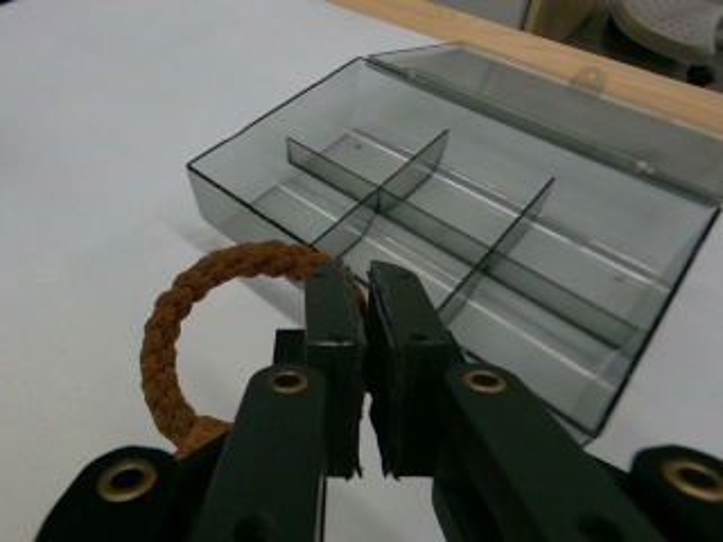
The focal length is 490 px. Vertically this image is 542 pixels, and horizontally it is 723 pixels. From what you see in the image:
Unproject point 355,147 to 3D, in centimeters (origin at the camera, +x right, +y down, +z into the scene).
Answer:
(-0.4, -7.1, 28.3)

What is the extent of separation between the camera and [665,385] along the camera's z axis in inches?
7.95

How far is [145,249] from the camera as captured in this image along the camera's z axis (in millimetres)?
233

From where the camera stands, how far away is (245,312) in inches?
8.37

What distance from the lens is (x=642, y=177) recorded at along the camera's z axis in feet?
0.711

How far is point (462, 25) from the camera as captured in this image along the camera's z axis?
0.429 meters

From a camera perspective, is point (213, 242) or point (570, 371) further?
point (213, 242)

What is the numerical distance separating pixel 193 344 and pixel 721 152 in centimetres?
28.4

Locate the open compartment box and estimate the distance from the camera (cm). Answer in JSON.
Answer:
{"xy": [629, 170], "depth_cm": 21.9}

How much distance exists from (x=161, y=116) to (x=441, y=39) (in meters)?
0.242

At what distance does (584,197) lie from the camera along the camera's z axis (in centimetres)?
23.6

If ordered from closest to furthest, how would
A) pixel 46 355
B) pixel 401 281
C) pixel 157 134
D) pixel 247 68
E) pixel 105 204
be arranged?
pixel 401 281
pixel 46 355
pixel 105 204
pixel 157 134
pixel 247 68

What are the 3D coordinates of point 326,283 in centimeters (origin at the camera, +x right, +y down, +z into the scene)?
(-0.7, 0.2, 9.1)

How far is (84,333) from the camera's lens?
7.93 inches

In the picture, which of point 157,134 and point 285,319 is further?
point 157,134

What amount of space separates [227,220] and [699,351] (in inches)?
8.06

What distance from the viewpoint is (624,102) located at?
32.0cm

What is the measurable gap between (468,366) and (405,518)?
0.374 feet

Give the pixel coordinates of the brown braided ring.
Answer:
(177, 328)
